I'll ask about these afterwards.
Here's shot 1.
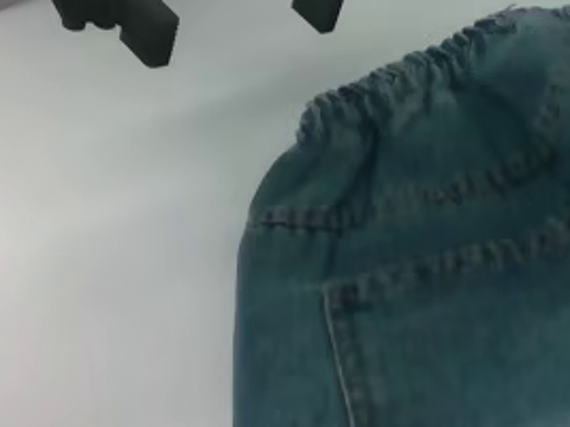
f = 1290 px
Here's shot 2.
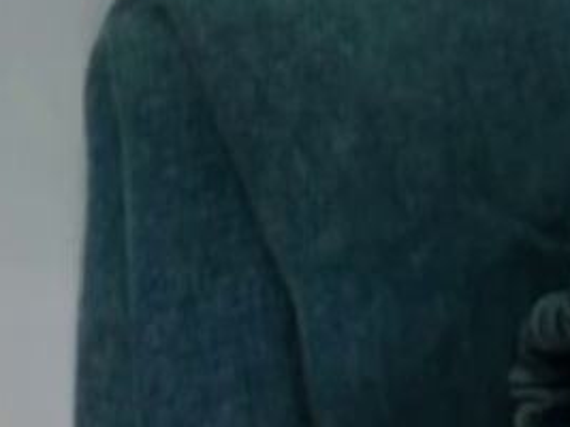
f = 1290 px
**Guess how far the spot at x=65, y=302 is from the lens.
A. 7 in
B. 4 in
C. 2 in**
A.

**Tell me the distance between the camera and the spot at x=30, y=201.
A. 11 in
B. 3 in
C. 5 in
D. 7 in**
D.

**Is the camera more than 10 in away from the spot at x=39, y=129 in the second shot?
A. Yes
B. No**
B.

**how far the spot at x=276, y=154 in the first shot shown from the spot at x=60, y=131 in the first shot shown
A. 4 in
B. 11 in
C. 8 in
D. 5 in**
D.

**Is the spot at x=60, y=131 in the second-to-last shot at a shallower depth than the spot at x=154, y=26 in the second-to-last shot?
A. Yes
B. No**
B.

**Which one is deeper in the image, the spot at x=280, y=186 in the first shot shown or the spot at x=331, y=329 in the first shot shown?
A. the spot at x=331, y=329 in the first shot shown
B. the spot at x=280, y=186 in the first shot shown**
B.

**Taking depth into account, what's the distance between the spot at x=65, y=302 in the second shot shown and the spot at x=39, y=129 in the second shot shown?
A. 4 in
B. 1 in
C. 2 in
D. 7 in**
B.

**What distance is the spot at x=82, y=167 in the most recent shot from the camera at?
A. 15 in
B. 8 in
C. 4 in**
B.

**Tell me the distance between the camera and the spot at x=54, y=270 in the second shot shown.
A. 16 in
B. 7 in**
B.

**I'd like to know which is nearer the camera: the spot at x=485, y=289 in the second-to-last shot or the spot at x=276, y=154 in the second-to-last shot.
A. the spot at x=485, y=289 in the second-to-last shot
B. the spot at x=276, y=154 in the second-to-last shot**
A.

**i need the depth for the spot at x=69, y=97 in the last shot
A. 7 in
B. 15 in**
A.

